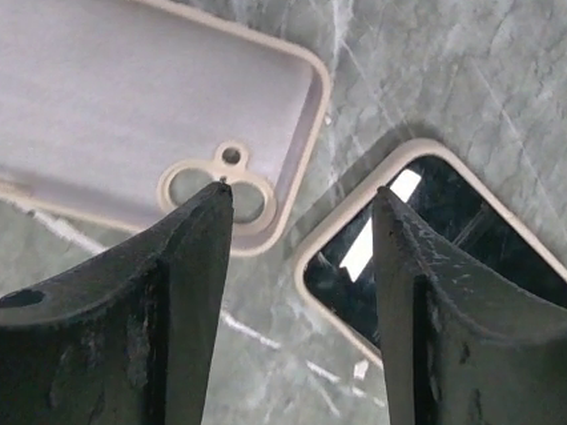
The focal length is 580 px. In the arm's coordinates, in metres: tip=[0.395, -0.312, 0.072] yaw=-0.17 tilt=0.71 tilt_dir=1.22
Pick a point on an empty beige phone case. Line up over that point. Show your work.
Empty beige phone case: pixel (55, 89)
Spot straight below the gripper: (284, 146)
Gap right in the picture ≈ -0.075 m
Gap up in the picture ≈ 0.022 m
Picture right, in the arm's axes = (cos(yaw), sin(yaw)) = (cos(-0.17), sin(-0.17)) = (0.986, -0.169)
Picture up, in the arm's axes = (-sin(yaw), cos(yaw)) = (0.169, 0.986)
Move = gap right × picture right + gap up × picture up = -0.075 × (0.986, -0.169) + 0.022 × (0.169, 0.986) = (-0.070, 0.034) m
Target = tip + move = (0.395, -0.312) + (-0.070, 0.034) = (0.325, -0.278) m
Length of the move = √((-0.070)² + 0.034²) = 0.078 m
Lined up already (within 0.02 m)? 0.078 ≥ 0.02, so no
